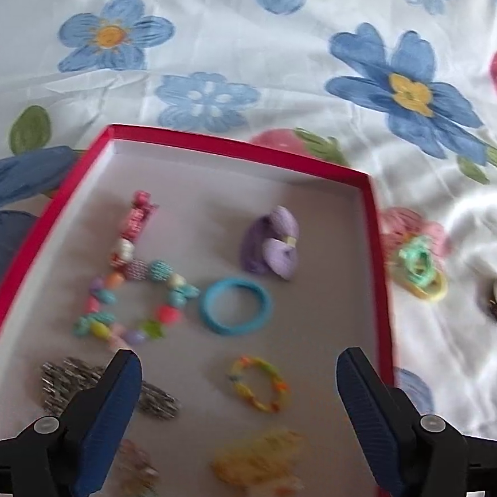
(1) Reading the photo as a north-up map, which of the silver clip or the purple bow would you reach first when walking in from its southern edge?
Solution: The silver clip.
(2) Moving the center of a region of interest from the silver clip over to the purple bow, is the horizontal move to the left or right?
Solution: Right.
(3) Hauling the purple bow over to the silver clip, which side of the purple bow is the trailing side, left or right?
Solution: Right.
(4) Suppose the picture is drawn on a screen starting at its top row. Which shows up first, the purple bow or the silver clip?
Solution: The purple bow.
